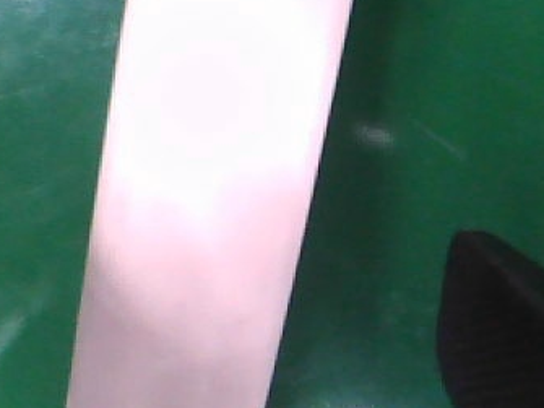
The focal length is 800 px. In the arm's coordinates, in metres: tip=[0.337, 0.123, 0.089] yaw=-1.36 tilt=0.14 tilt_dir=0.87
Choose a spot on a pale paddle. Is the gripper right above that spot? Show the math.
Pale paddle: at (220, 137)
Where the gripper would land: (196, 226)
Offset right in the picture ≈ 0.004 m
Offset up in the picture ≈ 0.017 m
Picture right, in the arm's axes = (cos(yaw), sin(yaw)) = (cos(-1.36), sin(-1.36)) = (0.209, -0.978)
Picture up, in the arm's axes = (-sin(yaw), cos(yaw)) = (0.978, 0.209)
Move = offset right × picture right + offset up × picture up = 0.004 × (0.209, -0.978) + 0.017 × (0.978, 0.209) = (0.017, 0.000) m
New position = tip + move = (0.337, 0.123) + (0.017, 0.000) = (0.354, 0.123) m
Length of the move = √(0.017² + 0.000²) = 0.017 m
Lined up (within 0.02 m)? 0.017 < 0.02, so yes
